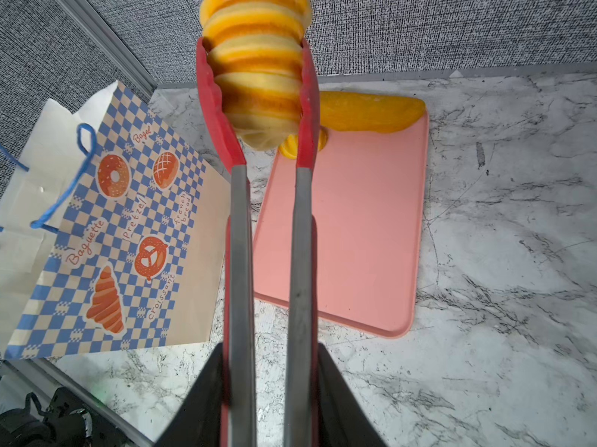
sensor-to-ridged roll @ x=256, y=77 distance - 11.0 cm.
camera depth of pixel x=6, y=105 - 46.6 cm.
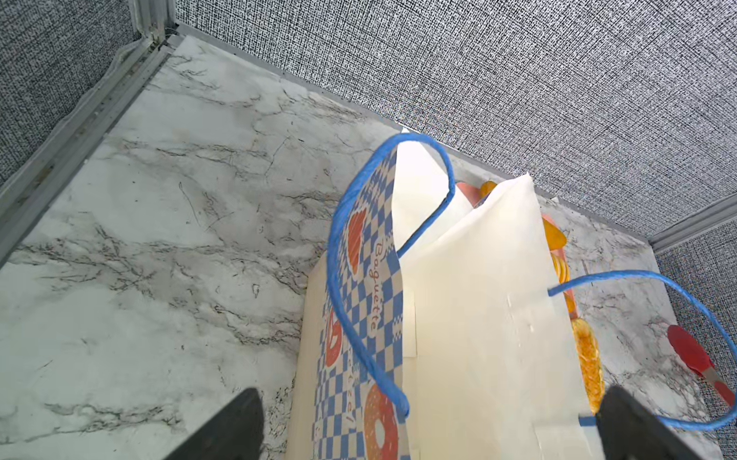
sensor-to-pixel x=115, y=9 distance - 52.0 cm.
camera depth of pixel x=36, y=385 - 34.4 cm.
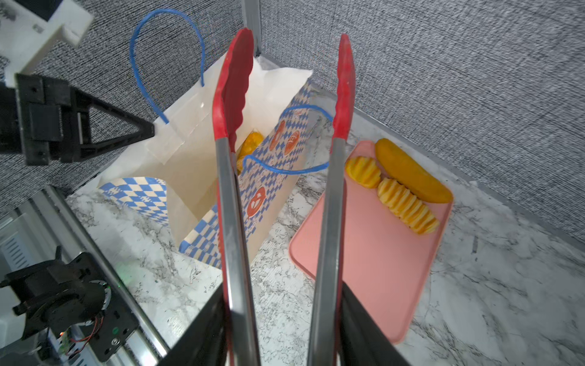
sensor-to-pink tray @ x=373, y=253 distance - 45.5 cm.
camera depth of the long loaf @ x=411, y=172 - 49.2 cm.
